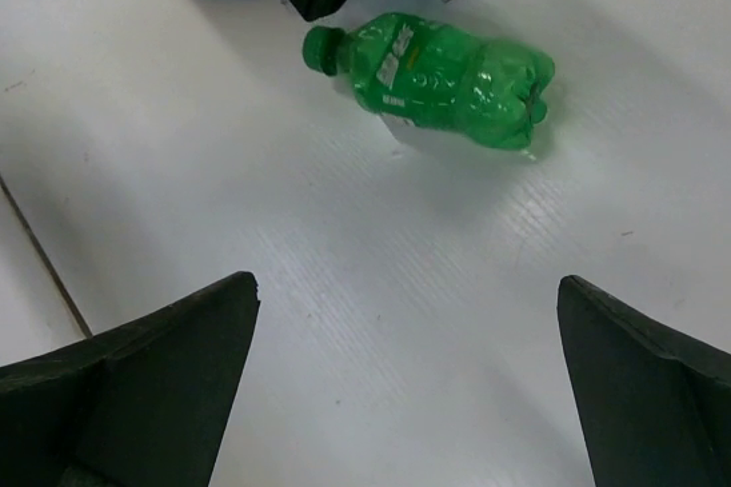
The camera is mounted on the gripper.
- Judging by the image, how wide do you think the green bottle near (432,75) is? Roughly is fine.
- 2 in
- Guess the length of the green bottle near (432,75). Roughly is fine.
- 6 in
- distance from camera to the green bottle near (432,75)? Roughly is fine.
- 12 in
